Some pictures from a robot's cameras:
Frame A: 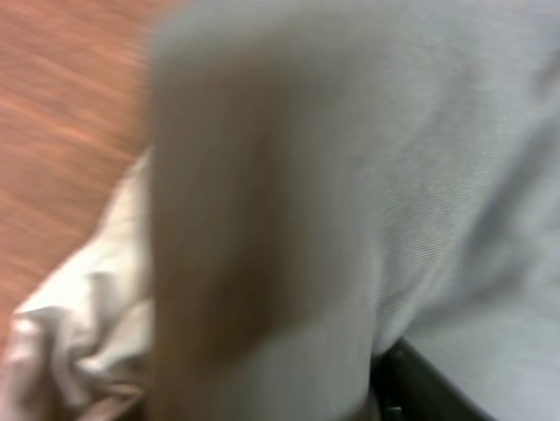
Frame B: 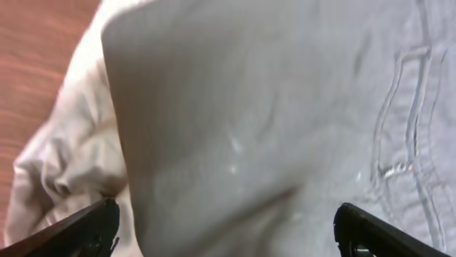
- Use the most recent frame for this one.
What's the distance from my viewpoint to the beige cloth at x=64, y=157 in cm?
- 17.3 cm
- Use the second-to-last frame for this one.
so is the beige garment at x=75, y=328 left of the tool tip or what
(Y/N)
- Y
